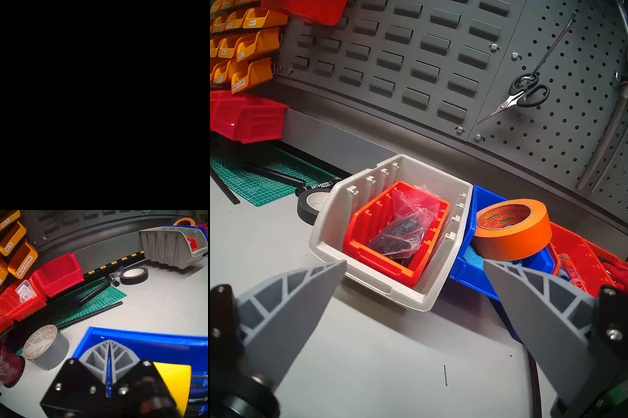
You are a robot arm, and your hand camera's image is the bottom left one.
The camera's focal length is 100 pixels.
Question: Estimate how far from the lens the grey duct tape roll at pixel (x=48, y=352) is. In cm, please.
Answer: 18.0

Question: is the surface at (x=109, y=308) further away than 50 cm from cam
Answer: No

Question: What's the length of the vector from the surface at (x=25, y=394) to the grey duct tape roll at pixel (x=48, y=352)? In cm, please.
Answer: 11.4

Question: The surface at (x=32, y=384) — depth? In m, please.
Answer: 0.180

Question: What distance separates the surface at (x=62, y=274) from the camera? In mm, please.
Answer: 340

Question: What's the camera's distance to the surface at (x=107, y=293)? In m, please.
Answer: 0.364

